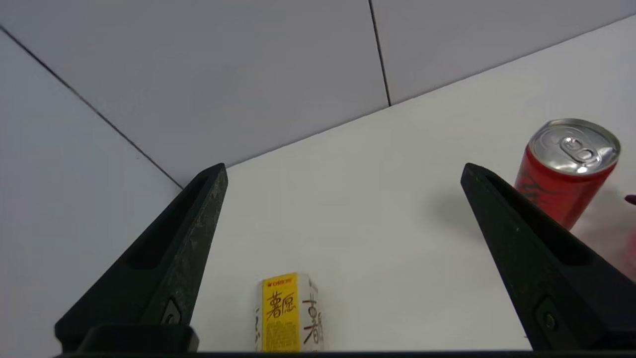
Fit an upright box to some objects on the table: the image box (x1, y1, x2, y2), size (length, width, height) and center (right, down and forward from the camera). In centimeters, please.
1. yellow snack box: [255, 273, 323, 352]; [7.2, 6.1, 6.4]; [-2.5, 15.3, 34.6] cm

